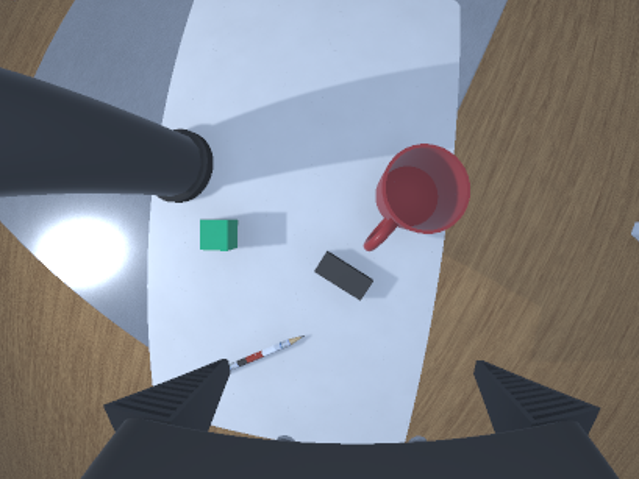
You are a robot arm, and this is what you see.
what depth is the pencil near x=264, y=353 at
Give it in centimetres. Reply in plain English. Maybe 39.0 centimetres.
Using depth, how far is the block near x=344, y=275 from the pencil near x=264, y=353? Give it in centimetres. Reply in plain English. Close to 13.9 centimetres.
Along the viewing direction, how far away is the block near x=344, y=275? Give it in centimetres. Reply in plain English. Roughly 36.5 centimetres from the viewpoint.
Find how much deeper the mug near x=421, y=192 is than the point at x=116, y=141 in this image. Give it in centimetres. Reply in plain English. Estimated 14.6 centimetres.
